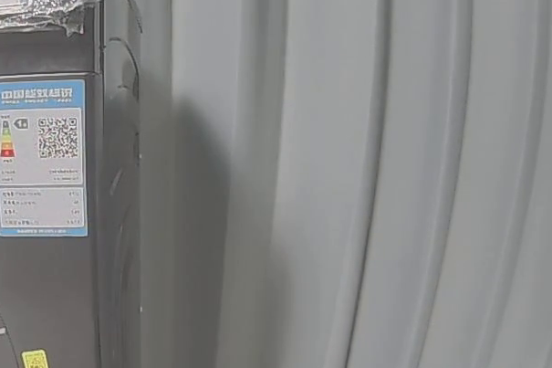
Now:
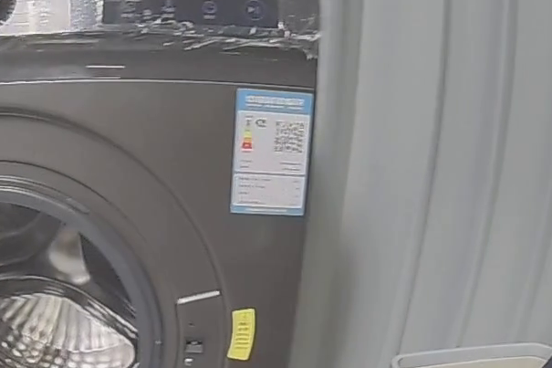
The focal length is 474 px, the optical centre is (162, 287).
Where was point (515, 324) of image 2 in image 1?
[478, 340]
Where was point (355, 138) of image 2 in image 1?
[283, 135]
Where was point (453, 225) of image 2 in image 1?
[400, 230]
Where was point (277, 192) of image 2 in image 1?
[51, 208]
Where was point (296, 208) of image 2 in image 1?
[76, 227]
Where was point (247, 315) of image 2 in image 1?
[38, 357]
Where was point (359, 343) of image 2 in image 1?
[297, 362]
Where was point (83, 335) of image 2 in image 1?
out of view
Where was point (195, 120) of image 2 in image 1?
out of view
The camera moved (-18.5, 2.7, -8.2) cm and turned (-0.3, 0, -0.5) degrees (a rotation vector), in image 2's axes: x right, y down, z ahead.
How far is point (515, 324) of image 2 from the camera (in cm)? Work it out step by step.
Same point in image 1: (478, 340)
Lens distortion: too large to triangulate
Depth: about 103.6 cm
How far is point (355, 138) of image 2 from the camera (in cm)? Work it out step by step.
Same point in image 1: (283, 135)
Lens distortion: too large to triangulate
Depth: about 97.9 cm
